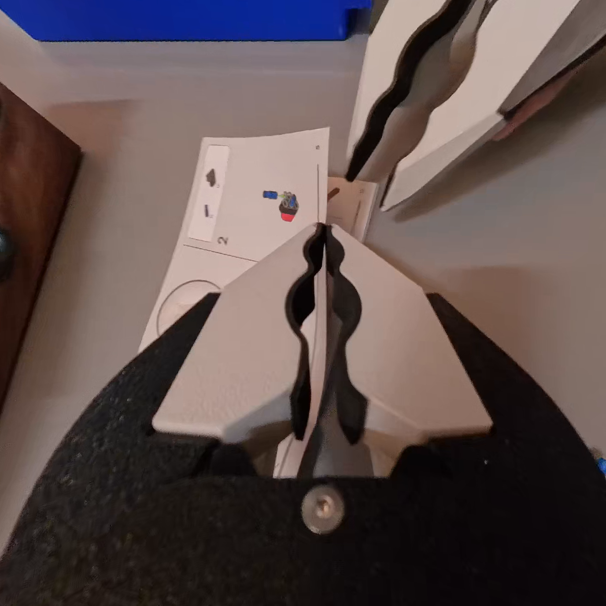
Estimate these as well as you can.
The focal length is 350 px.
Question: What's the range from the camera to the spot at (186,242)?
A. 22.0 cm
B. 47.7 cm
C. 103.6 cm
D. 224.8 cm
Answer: A

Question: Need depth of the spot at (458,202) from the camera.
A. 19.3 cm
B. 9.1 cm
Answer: A

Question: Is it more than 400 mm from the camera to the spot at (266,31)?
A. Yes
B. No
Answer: B

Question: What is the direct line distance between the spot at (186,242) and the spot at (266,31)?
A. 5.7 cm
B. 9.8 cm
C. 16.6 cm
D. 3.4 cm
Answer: C

